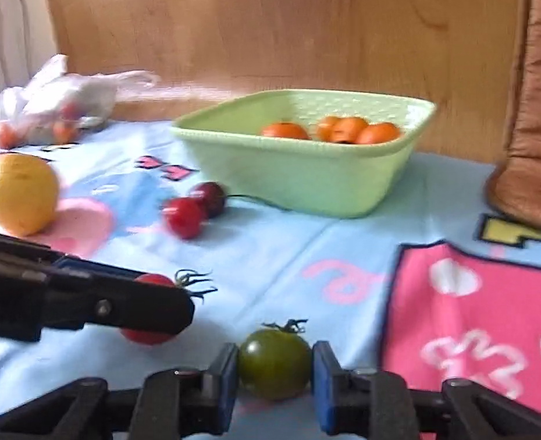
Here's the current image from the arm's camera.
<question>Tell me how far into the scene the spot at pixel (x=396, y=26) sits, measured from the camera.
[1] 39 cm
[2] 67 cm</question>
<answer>[1]</answer>
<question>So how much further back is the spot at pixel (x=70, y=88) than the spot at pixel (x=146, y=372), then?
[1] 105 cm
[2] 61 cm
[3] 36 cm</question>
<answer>[3]</answer>
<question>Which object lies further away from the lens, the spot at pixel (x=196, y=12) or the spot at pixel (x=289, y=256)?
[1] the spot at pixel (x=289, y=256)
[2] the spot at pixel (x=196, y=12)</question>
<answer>[2]</answer>
